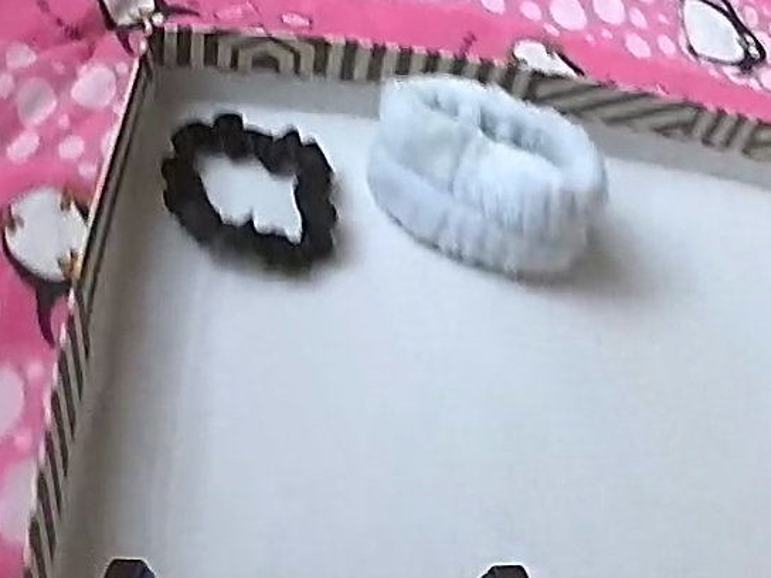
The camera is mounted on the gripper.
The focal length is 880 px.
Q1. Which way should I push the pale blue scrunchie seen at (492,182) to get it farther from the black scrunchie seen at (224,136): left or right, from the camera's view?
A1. Right

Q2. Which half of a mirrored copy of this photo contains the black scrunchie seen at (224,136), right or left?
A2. Right

